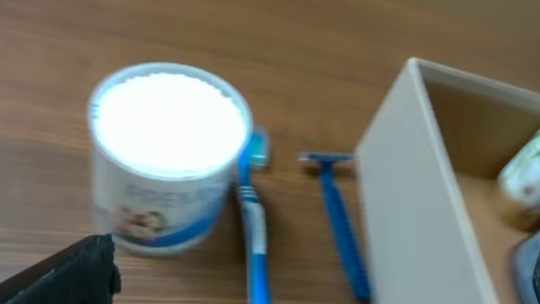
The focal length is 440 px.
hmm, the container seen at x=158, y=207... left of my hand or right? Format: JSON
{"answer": "left"}

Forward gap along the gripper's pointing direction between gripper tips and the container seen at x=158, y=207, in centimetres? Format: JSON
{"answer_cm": 10.3}

